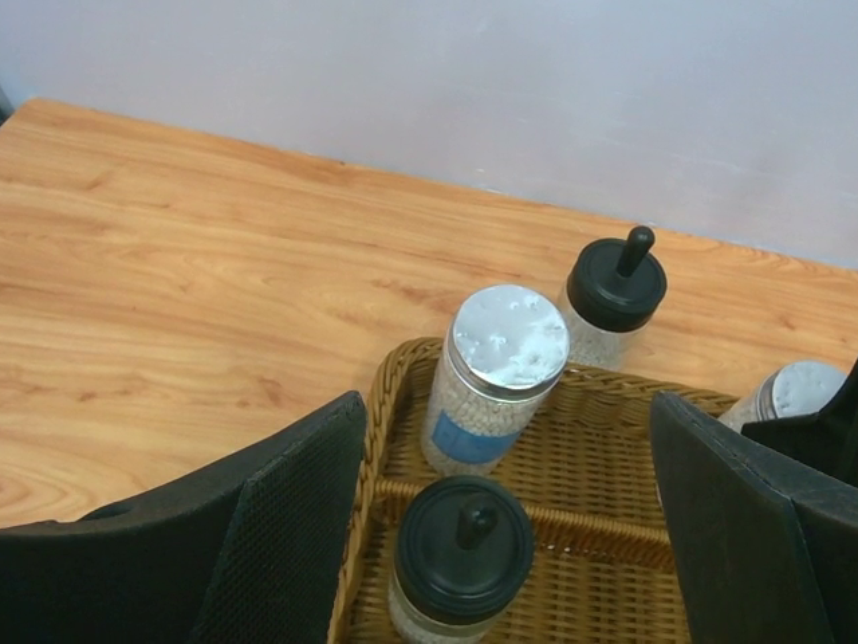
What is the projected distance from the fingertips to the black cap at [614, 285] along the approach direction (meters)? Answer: 0.177 meters.
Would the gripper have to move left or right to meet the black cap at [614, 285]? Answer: Right.
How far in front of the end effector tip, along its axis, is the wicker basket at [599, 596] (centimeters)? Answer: 2.2 centimeters.
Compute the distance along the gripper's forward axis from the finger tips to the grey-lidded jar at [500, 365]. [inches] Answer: 2.9 inches.
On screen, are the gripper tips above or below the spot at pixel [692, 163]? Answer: Below.
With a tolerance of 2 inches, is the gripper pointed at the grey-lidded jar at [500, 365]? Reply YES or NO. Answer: NO.
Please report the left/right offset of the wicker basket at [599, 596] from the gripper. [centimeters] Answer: Right 5.5 centimeters.
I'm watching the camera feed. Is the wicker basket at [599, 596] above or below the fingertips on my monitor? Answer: Below.
